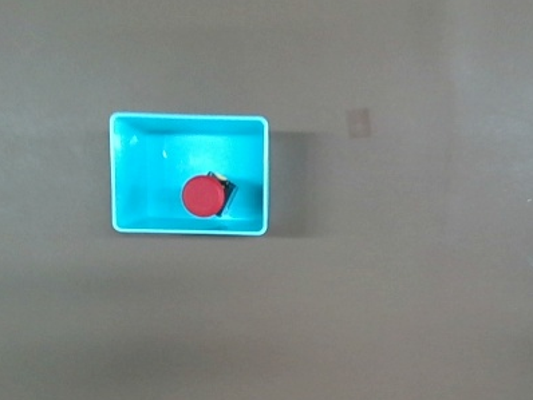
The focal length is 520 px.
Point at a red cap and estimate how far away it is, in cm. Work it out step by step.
Location: (205, 189)
Endpoints: (182, 195), (225, 195)
Size in pixels = 225 − 182 = 43 px
Real size ≈ 3.9 cm
Distance from the camera = focal length × real size ÷ size in pixels = 520 × 3.9 ÷ 43 = 47.2 cm
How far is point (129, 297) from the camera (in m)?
0.56
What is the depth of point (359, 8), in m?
0.53
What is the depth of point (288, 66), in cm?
53.3
